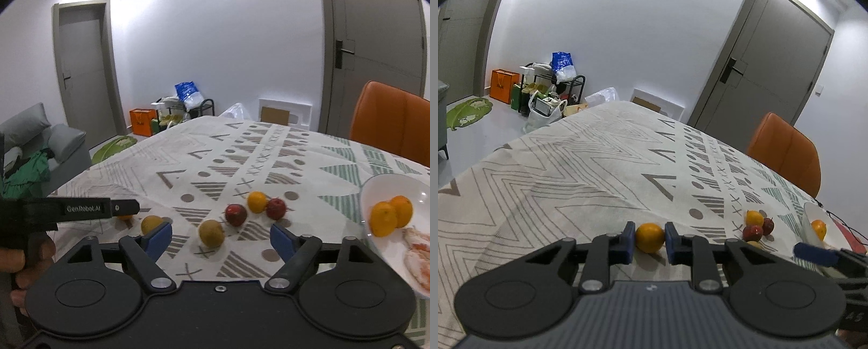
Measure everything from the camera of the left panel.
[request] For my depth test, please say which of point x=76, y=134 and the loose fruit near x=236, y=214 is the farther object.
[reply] point x=76, y=134
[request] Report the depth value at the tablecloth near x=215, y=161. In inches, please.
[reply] 13.1 inches
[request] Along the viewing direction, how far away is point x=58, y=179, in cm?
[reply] 116.9 centimetres
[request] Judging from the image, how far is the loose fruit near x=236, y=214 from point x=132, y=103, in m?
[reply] 2.844 metres
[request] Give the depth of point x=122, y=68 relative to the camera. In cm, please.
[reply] 218.4 centimetres
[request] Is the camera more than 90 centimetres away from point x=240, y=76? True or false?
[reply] true
